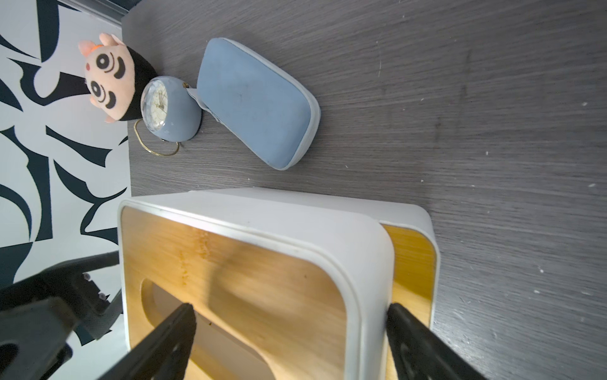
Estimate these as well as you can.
Operator: Moving from the blue-grey soft pouch to the plush doll, does the horizontal pixel coordinate increase?
Robot: No.
Operator: In which direction, rightward or leftward from the camera, would a sideways sweep of the plush doll bring it into contact with the blue-grey soft pouch?
Robot: Rightward.
Operator: Suppose a cable pulls the plush doll and the blue-grey soft pouch toward the lens at the same speed. Does the blue-grey soft pouch arrive first?
Robot: Yes.
Operator: Making a collage where they overlap and the real depth order is kept, which of the plush doll or the blue-grey soft pouch goes behind?
Robot: The plush doll.
